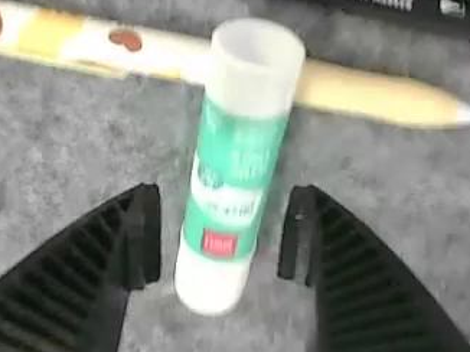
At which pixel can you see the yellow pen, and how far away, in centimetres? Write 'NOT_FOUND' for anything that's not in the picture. 104,41, 16 centimetres
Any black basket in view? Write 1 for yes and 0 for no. 0
